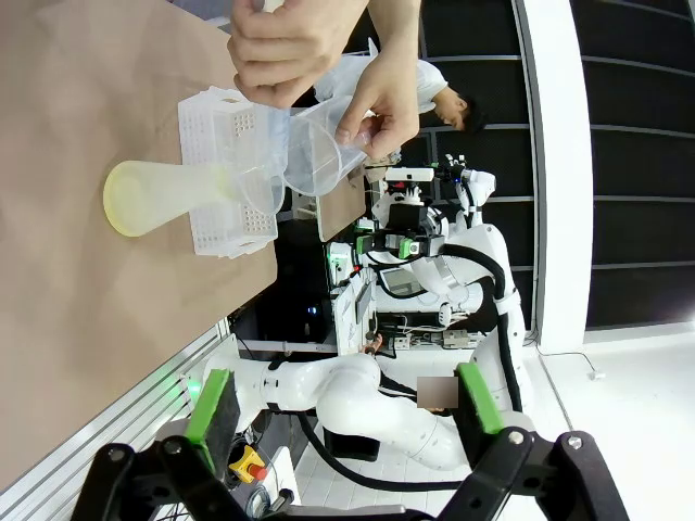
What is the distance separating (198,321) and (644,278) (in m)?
5.622

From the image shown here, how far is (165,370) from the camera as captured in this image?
0.729m

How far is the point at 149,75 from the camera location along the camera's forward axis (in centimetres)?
50.9

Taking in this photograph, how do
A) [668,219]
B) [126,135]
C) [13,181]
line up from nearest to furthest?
[13,181], [126,135], [668,219]

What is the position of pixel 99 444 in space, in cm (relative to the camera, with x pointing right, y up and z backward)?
(-41.9, -30.1, -52.7)

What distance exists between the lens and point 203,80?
66.4 cm

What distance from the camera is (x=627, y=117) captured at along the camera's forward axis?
384.5 centimetres

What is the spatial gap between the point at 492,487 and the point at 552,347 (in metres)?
5.365

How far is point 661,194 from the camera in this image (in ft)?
12.926

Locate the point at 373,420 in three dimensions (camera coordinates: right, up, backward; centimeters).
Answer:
(5.3, -29.8, -72.6)

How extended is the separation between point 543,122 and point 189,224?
4666 millimetres

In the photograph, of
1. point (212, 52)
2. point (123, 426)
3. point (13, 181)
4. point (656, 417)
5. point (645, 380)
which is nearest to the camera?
point (13, 181)

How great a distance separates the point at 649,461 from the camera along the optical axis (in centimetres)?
230.4

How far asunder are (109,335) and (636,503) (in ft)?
11.153

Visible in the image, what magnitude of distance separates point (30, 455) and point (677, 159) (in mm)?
6123

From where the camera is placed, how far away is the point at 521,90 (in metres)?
4.320

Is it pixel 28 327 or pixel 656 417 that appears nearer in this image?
pixel 28 327

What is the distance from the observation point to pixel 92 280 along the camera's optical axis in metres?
0.418

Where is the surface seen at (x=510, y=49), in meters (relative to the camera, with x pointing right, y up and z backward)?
(2.122, 2.802, -4.207)

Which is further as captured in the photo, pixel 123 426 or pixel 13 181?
pixel 123 426

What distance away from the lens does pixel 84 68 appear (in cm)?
37.7

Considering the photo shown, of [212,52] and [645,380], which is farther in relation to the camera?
[645,380]

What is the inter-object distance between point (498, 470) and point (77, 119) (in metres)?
0.529
